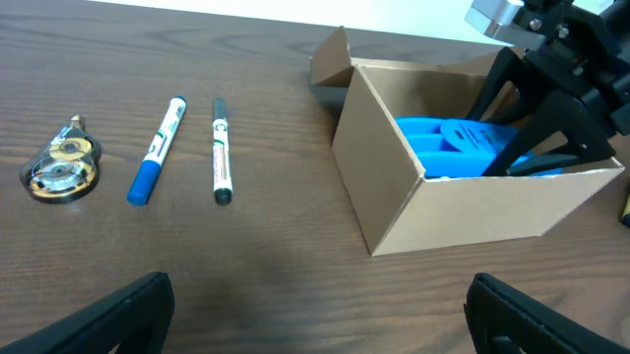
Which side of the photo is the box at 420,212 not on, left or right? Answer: Left.
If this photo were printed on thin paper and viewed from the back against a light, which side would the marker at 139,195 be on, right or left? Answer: Right.
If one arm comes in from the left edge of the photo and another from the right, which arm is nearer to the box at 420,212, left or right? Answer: Right.
